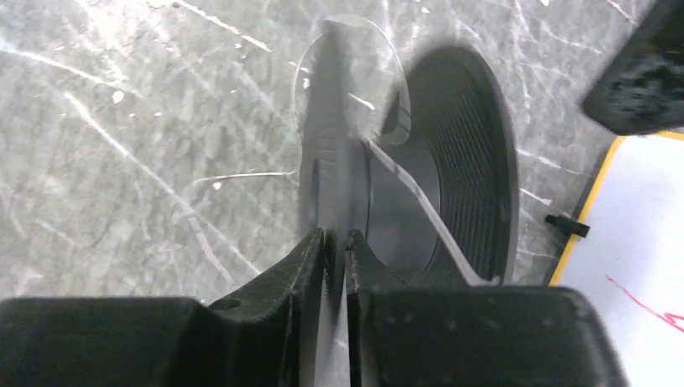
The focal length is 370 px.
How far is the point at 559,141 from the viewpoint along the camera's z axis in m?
0.39

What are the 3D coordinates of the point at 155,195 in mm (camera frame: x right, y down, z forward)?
(-145, 2, 286)

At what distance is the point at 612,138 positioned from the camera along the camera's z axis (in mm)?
404

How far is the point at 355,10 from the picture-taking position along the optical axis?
310 millimetres

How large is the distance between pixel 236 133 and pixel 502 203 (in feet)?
0.74

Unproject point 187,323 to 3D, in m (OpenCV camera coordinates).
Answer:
(-0.015, 0.012, 0.035)

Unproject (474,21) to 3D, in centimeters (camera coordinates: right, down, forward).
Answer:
(12.6, -16.3, 34.1)

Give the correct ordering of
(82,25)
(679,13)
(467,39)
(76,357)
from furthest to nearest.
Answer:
1. (467,39)
2. (82,25)
3. (679,13)
4. (76,357)

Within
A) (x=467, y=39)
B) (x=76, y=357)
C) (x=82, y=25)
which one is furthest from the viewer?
(x=467, y=39)

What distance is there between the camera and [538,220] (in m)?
0.39

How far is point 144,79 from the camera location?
0.900 feet

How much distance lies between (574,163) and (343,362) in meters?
0.32

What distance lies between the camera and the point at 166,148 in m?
0.28

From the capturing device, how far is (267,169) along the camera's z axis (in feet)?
1.01

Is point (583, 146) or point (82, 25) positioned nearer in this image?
point (82, 25)

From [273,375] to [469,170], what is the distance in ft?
0.41

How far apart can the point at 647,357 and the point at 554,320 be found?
40.8cm

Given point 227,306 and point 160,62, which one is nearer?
point 227,306

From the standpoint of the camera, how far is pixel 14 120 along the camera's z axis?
0.840ft

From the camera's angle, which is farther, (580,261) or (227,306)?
(580,261)

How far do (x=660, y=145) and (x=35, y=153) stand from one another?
544 millimetres

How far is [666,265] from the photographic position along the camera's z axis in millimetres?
328

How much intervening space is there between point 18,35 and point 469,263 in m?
0.32
